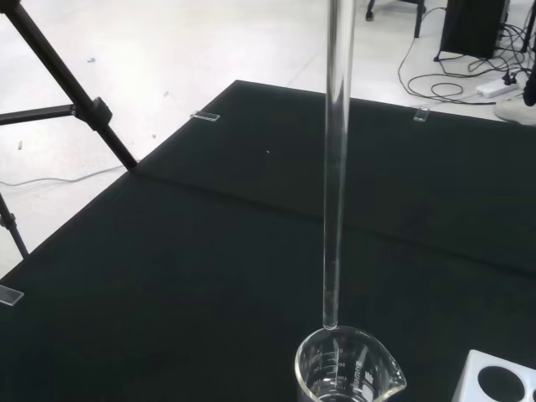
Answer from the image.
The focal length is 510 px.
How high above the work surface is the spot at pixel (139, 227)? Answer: 0.0 centimeters
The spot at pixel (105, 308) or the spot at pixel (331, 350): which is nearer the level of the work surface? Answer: the spot at pixel (105, 308)
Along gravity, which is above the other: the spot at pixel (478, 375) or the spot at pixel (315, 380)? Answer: the spot at pixel (478, 375)
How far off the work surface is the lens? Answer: 39.6 centimeters
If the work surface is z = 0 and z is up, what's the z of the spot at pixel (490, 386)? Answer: 8.2 centimeters
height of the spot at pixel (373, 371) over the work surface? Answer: 6.7 centimeters
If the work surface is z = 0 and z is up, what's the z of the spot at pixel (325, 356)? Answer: 6.8 centimeters
